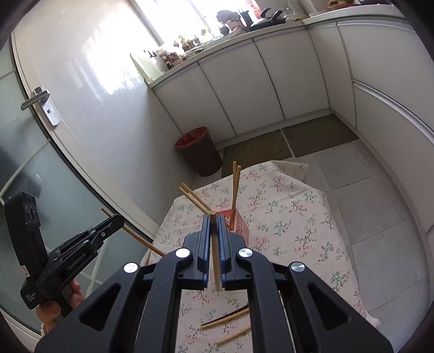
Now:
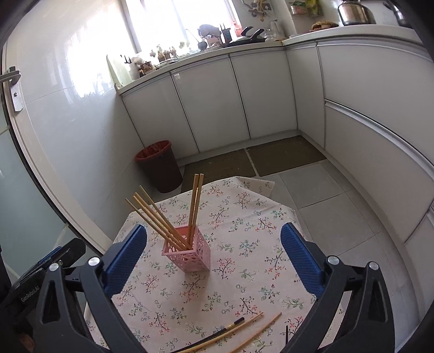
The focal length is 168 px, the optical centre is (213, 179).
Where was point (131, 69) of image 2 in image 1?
[157, 61]
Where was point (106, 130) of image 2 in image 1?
[143, 124]
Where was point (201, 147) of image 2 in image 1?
[238, 131]
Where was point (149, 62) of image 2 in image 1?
[174, 53]
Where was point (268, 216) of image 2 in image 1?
[300, 198]
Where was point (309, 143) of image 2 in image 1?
[342, 122]
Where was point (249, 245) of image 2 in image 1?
[283, 226]
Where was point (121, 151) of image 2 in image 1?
[160, 142]
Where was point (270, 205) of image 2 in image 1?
[303, 189]
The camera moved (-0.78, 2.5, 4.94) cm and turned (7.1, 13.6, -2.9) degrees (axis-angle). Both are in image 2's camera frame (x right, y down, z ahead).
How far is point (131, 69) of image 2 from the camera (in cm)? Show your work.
Same point in image 1: (157, 61)
Lens distortion: too large to triangulate
Depth by eye ~ 112.6 cm
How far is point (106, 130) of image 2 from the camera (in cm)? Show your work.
Same point in image 1: (143, 124)
Lens distortion: too large to triangulate
Depth by eye ~ 78.8 cm
